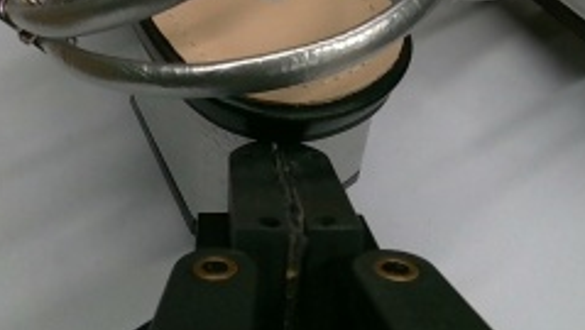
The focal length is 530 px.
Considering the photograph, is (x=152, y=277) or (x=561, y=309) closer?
(x=152, y=277)

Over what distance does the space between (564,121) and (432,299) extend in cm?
16.6

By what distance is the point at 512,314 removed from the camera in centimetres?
16.8

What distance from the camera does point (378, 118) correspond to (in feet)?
0.62

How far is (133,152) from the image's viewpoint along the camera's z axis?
0.528 ft

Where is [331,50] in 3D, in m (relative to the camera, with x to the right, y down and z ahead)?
(0.006, -0.018, 0.082)

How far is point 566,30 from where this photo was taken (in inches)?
9.06

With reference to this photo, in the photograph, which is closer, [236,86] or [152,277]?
[236,86]

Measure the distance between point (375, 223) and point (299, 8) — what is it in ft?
0.30

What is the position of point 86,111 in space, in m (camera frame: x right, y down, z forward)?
(-0.066, -0.017, 0.163)

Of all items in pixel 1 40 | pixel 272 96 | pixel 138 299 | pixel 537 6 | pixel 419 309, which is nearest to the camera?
pixel 419 309

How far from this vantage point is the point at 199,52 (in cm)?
8.8

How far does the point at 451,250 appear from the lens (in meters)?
0.17

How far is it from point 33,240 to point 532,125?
174 millimetres

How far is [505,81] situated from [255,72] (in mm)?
156

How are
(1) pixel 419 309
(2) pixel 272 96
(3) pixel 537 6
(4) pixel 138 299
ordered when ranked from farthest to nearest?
(3) pixel 537 6 > (4) pixel 138 299 > (2) pixel 272 96 > (1) pixel 419 309

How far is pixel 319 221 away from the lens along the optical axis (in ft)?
0.26

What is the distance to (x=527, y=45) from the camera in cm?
22.1

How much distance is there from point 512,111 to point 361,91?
134 mm

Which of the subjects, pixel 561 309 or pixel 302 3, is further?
pixel 561 309

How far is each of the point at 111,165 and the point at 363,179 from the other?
80mm

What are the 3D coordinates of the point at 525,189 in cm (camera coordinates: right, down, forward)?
(7.8, 0.8, 18.9)

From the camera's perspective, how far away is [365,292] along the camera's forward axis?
0.225ft
